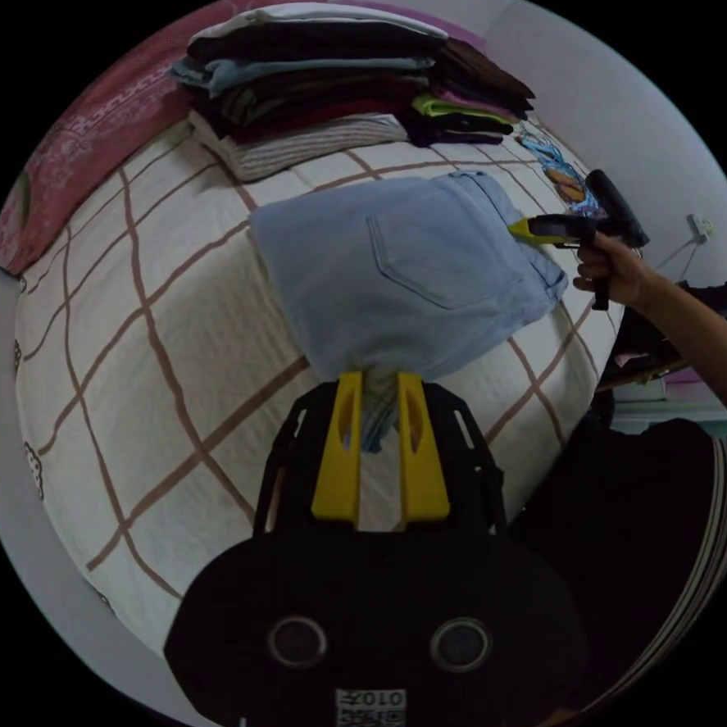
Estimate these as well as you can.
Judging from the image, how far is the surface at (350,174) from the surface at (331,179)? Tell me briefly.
3.6 cm or so.
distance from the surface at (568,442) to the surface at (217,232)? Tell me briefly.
65.6 cm
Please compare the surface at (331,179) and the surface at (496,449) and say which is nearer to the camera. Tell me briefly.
The surface at (496,449) is nearer.
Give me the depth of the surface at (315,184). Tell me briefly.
It's 29.7 cm away.
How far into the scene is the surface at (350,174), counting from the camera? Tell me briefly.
Close to 31.1 cm.
